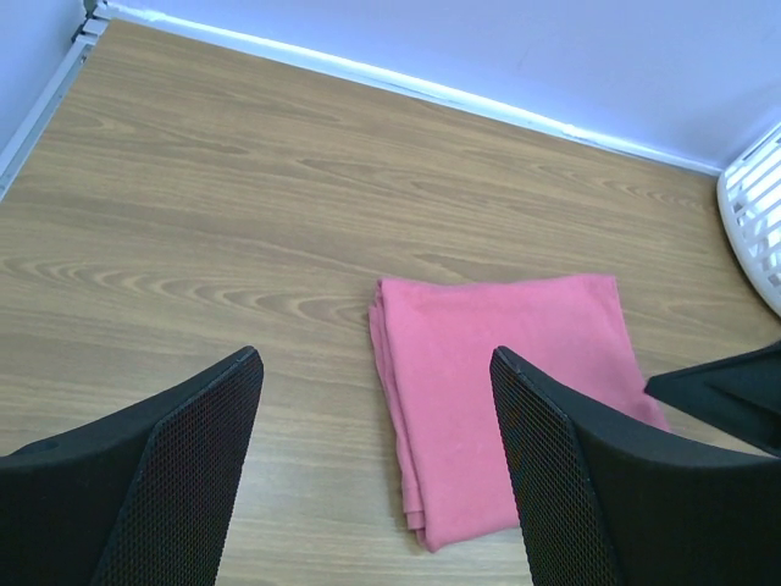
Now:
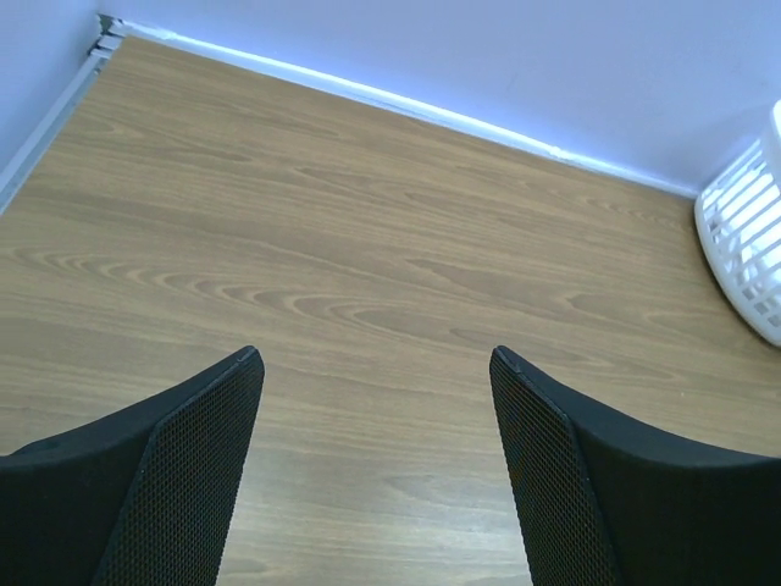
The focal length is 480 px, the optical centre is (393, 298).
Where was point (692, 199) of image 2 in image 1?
[715, 177]
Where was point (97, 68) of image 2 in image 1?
[82, 57]
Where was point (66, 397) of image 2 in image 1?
[65, 416]
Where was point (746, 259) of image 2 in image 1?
[773, 243]
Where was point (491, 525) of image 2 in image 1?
[508, 535]
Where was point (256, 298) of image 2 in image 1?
[259, 302]
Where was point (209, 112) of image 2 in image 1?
[202, 101]
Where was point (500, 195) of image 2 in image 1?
[512, 181]
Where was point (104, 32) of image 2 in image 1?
[88, 15]
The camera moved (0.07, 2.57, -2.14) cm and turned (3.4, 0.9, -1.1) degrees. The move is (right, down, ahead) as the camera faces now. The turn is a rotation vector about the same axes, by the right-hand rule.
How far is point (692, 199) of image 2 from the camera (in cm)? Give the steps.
In image 1: (715, 177)
Lens distortion: small
With the camera's turn undone = (715, 177) rotated by (-3.4, -0.9, 1.1) degrees = (702, 214)
Parallax in y = 214 - 199 = 15 px
Pixels from centre = 214 - 298 = -84 px
Depth = (focal length * move down - pixels from centre * move ahead) / parallax = (480 * 2.57 - (-84) * (-2.14)) / 15 = (1233.6 - 179.76) / 15 = 1053.84 / 15 = 70.3 cm
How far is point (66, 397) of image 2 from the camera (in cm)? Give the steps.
In image 1: (65, 416)
Lens distortion: small
With the camera's turn undone = (65, 416) rotated by (-3.4, -0.9, 1.1) degrees = (46, 442)
Parallax in y = 442 - 397 = 45 px
Pixels from centre = 442 - 298 = 144 px
Depth = (focal length * move down - pixels from centre * move ahead) / parallax = (480 * 2.57 - 144 * (-2.14)) / 45 = (1233.6 - (-308.16)) / 45 = 1541.76 / 45 = 34.3 cm
